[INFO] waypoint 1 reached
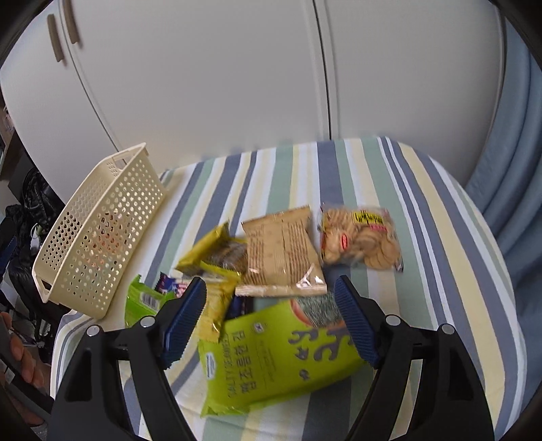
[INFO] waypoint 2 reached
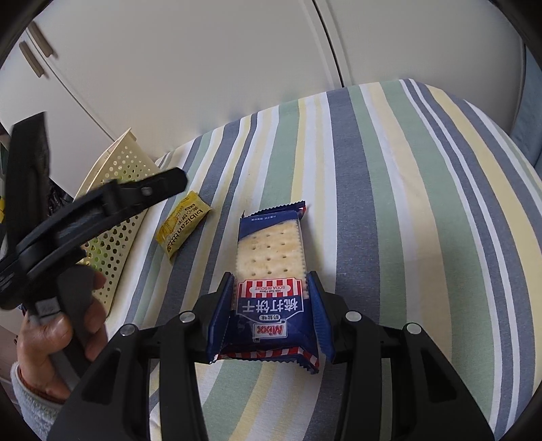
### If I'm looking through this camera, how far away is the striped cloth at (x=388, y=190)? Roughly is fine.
0.15 metres.

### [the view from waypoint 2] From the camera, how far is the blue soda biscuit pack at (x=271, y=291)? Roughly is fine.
I'd say 0.11 metres.

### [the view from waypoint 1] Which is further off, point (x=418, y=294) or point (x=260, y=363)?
Point (x=418, y=294) is deeper.

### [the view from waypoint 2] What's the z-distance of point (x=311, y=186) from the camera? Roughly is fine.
About 0.18 metres.

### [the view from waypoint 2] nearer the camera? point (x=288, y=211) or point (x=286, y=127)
Looks like point (x=288, y=211).

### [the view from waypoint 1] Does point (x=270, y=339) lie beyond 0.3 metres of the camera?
no

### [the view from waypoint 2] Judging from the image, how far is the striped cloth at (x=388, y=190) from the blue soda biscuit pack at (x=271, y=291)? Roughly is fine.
Looks like 0.12 metres.

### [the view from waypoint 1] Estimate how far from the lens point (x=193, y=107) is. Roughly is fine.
Around 0.30 metres.

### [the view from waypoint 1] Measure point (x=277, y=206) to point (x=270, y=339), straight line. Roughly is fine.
Best guess: 0.17 metres.

